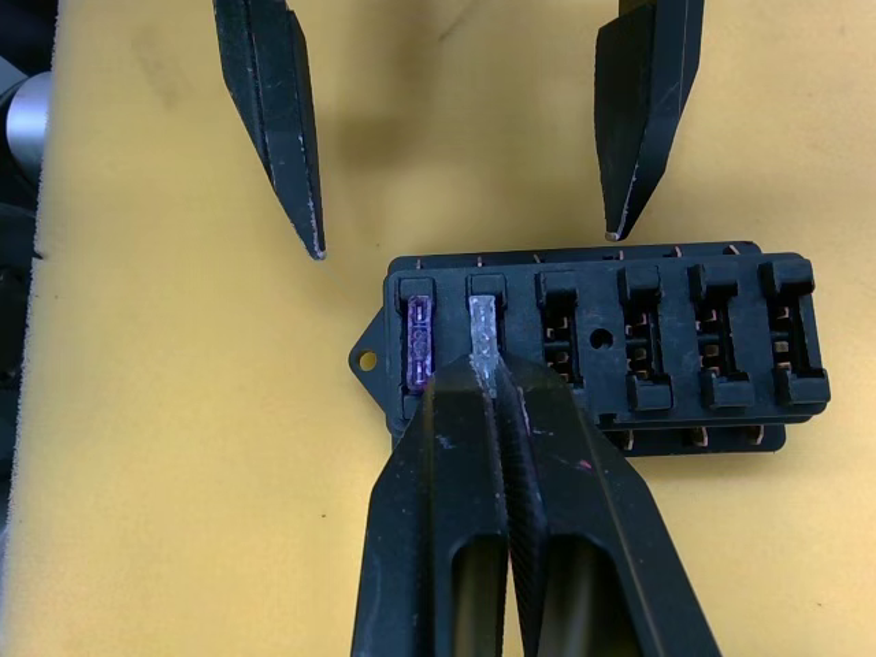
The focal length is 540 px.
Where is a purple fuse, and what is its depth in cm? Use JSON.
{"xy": [418, 304], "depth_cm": 11.1}
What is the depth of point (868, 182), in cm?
14.0
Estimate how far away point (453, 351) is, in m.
0.112
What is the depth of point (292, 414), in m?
0.136
